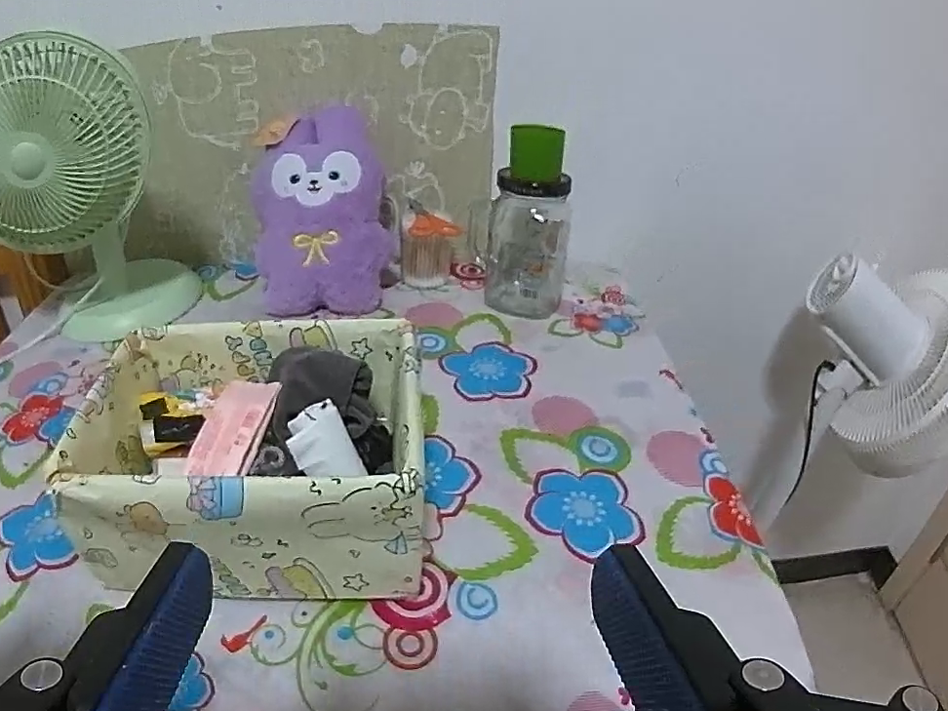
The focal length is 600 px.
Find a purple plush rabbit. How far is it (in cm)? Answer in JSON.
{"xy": [320, 252], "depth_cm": 57.0}
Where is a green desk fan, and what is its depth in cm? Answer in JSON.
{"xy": [44, 133], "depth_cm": 40.7}
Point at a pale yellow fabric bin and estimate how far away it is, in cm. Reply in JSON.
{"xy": [277, 537], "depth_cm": 28.8}
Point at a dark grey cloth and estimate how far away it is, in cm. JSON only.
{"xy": [309, 375], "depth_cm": 35.0}
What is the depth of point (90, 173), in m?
0.443
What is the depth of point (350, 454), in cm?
32.4
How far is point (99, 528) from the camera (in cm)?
28.3
